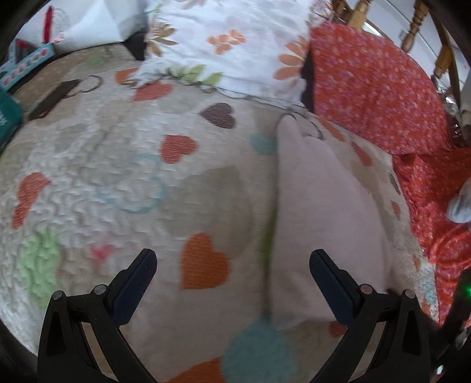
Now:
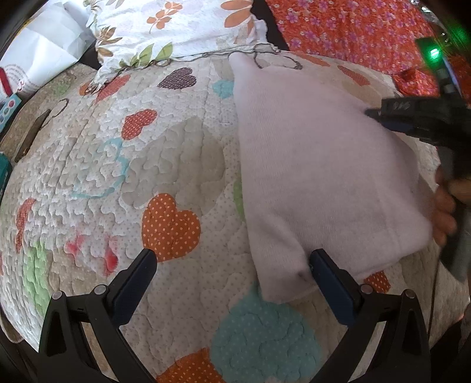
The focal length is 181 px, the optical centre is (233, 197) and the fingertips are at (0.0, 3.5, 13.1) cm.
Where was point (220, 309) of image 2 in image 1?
[235, 329]
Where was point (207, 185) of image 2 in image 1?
[238, 236]
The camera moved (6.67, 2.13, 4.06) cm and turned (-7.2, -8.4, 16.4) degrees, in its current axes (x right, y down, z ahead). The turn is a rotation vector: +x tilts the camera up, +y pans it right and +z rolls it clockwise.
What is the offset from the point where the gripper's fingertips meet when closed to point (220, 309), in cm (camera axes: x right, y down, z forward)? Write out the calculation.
Same point in image 1: (235, 329)
Lens distortion: too large to triangulate
Depth by eye ≈ 11.3 cm
Right of the camera ≈ -0.9 cm
Down from the camera ≈ 8.1 cm
From the fingertips = (right, down, depth) − fingertips = (-0.9, 8.1, 11.3) − (0.0, 3.5, 13.1) = (-0.9, 4.6, -1.8) cm
Between the fingers? no
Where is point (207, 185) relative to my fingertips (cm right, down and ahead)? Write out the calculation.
Same point in image 1: (238, 236)
Lens distortion: small
With the camera's turn undone = (238, 236) rotated by (7.2, 8.4, -16.4) degrees = (272, 207)
Parallax in x = 272 − 207 = 65 px
Pixels from centre = 272 − 233 = 39 px
Depth = (focal length × move right − pixels from centre × move ahead) / parallax = (181 × 6.67 − 39 × 4.06) / 65 = (1207.27 − 158.34) / 65 = 1048.93 / 65 = 16.1 cm
Right of the camera = (x − centre x) × depth / focal length = (207 − 233) × 16.1 / 181 = -2.3 cm
Down from the camera = (y − centre y) × depth / focal length = (185 − 197) × 16.1 / 181 = -1.1 cm
From the fingertips = (right, down, depth) − fingertips = (-2.3, -1.1, 16.1) − (0.0, 3.5, 13.1) = (-2.3, -4.6, 3.0) cm
Between the fingers? no
